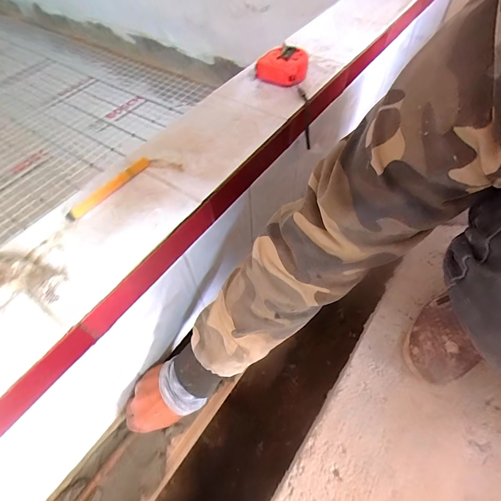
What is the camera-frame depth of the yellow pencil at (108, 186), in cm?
40.5
